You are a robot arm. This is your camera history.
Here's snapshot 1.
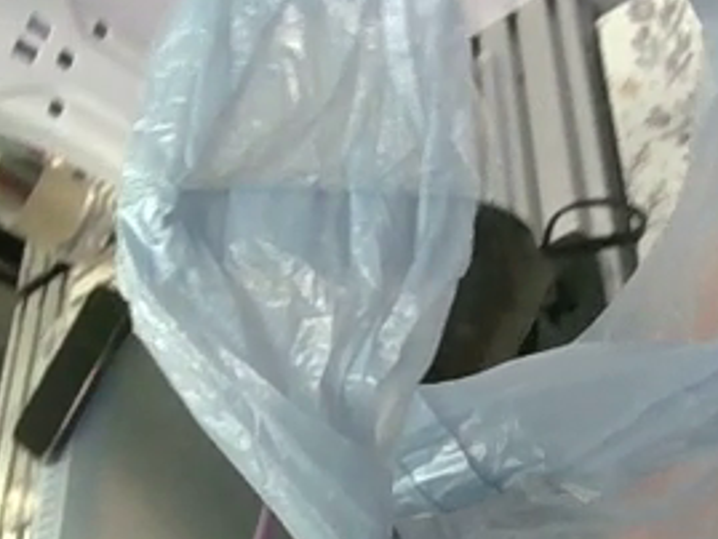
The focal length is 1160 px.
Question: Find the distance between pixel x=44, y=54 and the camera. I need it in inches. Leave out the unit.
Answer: 17.1

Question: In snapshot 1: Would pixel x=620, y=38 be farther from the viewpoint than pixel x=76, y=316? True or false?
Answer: false

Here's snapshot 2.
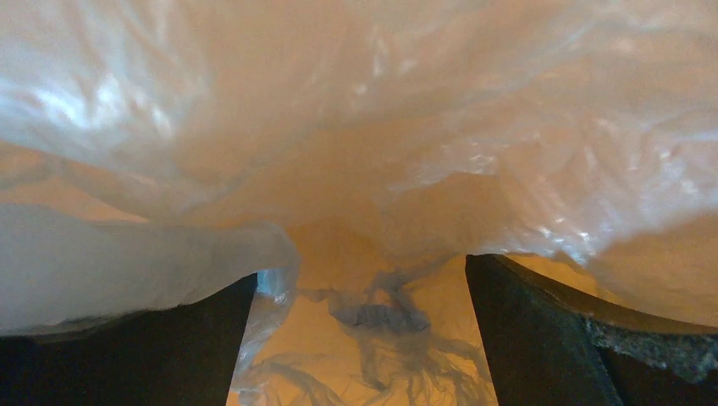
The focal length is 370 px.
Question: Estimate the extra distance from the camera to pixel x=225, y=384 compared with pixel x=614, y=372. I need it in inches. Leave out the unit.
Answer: 2.1

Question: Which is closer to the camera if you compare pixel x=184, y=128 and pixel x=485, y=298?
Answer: pixel x=485, y=298

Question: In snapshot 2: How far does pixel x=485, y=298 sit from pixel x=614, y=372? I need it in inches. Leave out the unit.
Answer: 2.5

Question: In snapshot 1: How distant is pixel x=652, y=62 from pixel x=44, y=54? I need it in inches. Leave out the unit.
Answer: 14.7

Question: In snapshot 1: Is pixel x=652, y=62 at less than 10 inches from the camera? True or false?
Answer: false

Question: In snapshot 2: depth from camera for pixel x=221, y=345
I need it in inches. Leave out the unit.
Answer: 4.4

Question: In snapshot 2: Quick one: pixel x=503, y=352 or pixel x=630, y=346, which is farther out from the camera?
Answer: pixel x=503, y=352

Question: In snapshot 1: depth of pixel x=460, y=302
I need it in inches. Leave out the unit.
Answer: 19.0

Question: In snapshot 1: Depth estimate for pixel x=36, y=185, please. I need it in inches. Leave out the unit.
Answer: 40.2

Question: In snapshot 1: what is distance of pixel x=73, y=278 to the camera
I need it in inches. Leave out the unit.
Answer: 40.6

